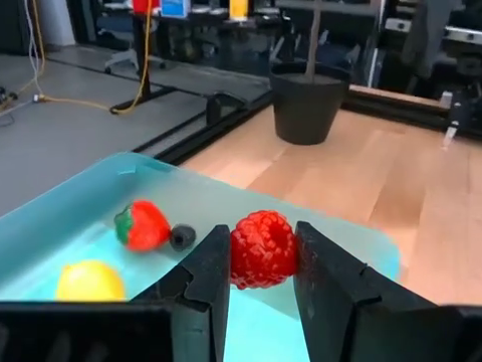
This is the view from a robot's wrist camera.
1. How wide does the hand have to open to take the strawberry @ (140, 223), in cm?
4
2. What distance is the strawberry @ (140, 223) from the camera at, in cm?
27
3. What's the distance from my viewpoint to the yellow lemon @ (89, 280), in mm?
218
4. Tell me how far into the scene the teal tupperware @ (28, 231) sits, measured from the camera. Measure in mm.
248
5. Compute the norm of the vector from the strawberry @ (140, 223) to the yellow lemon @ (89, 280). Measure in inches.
3
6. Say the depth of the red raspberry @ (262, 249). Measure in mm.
96
